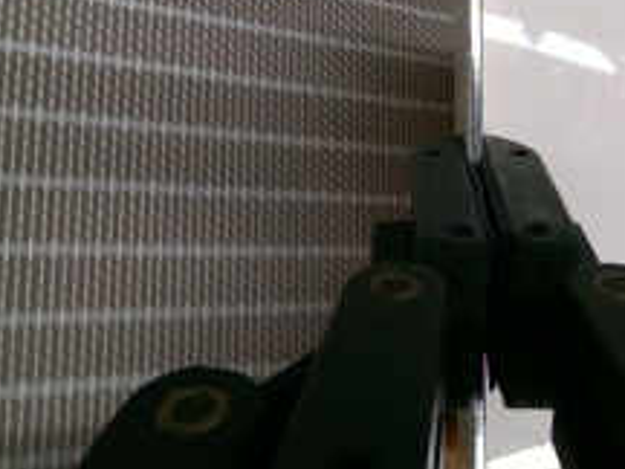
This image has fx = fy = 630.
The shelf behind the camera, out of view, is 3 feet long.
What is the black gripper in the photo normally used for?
grasping and holding objects

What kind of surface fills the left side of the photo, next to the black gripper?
a woven, striped surface

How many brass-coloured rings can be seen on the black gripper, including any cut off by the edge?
three

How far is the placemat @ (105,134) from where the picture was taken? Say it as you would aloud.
one hundred thirty millimetres

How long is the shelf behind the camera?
3 feet

